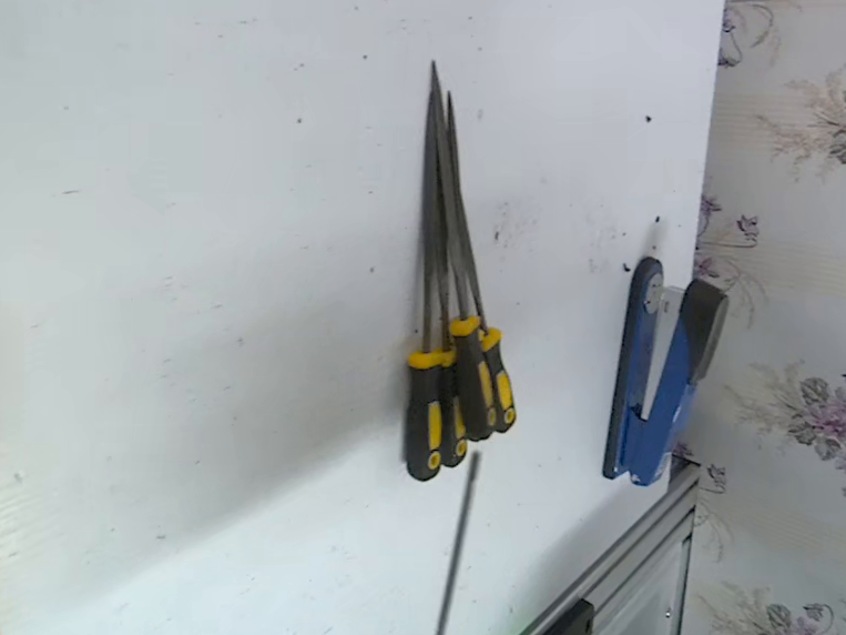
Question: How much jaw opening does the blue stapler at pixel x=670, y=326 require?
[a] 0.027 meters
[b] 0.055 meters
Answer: b

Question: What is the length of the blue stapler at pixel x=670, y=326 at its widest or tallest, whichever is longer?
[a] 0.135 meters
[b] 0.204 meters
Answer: a

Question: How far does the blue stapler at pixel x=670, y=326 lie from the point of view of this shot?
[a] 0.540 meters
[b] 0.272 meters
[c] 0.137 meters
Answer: a

